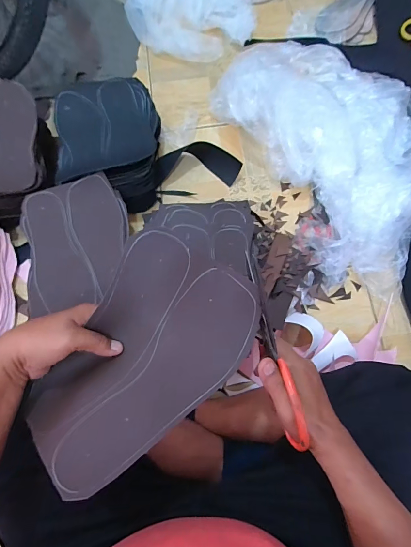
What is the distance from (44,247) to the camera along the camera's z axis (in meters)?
0.596

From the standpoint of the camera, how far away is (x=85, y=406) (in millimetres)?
326

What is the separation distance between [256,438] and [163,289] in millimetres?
276

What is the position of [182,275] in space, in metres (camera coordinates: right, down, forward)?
(-0.025, 0.003, 0.364)

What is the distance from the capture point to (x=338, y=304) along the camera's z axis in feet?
2.033

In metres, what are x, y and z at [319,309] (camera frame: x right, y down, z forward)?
(0.228, 0.072, 0.617)

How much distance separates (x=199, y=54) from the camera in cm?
85.0

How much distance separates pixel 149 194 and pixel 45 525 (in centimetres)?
59.2

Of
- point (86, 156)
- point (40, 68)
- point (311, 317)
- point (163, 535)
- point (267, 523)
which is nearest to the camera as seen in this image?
point (163, 535)

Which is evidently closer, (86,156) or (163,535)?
(163,535)

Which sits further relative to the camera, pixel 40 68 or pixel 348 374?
pixel 40 68

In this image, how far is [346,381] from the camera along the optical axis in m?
0.440

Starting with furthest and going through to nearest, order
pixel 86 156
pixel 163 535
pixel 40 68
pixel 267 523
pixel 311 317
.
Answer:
1. pixel 40 68
2. pixel 86 156
3. pixel 311 317
4. pixel 267 523
5. pixel 163 535

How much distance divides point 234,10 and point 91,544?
3.827ft

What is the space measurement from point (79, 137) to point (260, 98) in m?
0.383

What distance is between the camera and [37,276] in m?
0.582

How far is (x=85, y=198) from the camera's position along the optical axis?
622mm

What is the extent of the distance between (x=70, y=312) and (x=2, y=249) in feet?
1.380

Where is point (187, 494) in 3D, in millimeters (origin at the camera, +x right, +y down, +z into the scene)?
(-24, 312, 426)

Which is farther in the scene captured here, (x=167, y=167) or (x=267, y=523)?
(x=167, y=167)

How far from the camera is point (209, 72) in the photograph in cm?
84.4

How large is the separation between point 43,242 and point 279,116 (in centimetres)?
52.5

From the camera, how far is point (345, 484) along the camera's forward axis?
11.81 inches
